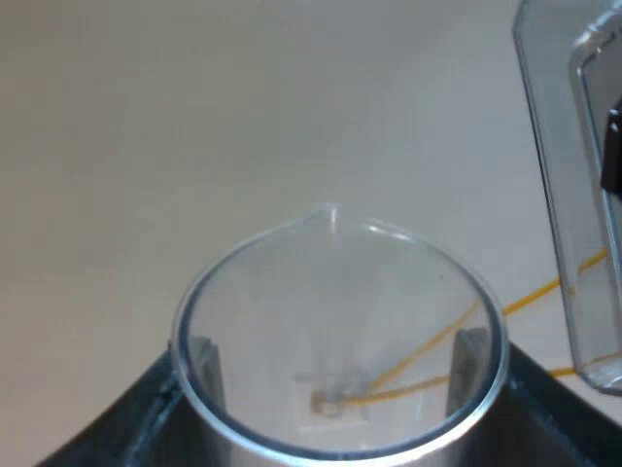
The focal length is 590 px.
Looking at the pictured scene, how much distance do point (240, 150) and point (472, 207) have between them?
307mm

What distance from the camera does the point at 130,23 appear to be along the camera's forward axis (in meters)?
0.642

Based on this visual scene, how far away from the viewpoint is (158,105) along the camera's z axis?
0.630 metres

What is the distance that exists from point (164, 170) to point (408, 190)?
0.999 ft

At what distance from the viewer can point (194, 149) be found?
62.9 cm

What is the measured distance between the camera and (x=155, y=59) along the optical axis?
64.0cm

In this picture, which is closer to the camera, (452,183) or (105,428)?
(105,428)

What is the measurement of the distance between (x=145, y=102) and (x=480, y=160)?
1.395 feet

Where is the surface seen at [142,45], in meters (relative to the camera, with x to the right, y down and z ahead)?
(-0.190, -0.219, 0.640)

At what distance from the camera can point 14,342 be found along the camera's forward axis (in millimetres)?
552

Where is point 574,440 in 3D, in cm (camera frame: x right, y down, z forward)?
(3.3, 2.5, 7.6)

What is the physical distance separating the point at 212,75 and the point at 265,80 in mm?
60

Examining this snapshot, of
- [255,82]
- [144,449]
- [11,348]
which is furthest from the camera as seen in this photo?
[255,82]

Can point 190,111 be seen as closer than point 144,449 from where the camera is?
No

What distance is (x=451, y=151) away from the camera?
2.542 feet

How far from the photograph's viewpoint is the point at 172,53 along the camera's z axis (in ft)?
2.117

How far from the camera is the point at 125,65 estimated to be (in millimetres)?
633
